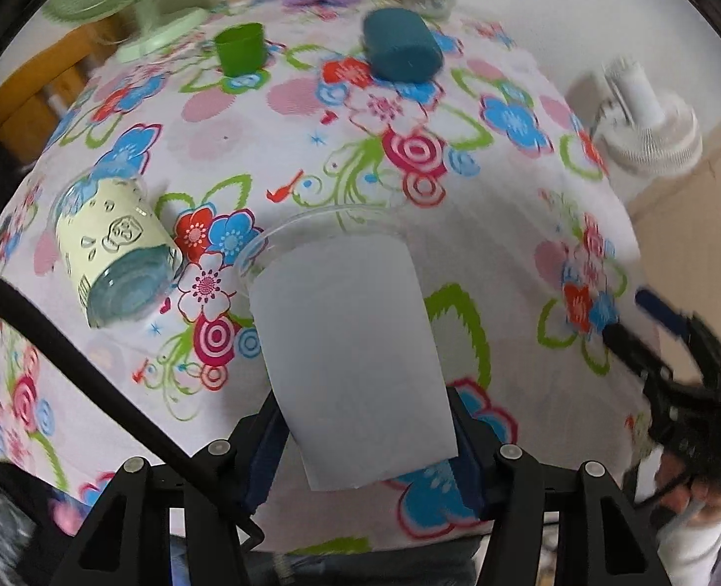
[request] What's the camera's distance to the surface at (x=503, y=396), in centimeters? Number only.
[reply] 15.7
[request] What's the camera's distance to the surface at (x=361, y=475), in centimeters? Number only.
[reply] 8.4
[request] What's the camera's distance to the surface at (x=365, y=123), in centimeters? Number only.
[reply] 21.2
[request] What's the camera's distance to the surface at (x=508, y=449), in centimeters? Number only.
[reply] 7.1
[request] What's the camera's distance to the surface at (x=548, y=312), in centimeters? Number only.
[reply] 17.5
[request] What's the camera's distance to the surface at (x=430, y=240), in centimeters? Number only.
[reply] 18.3
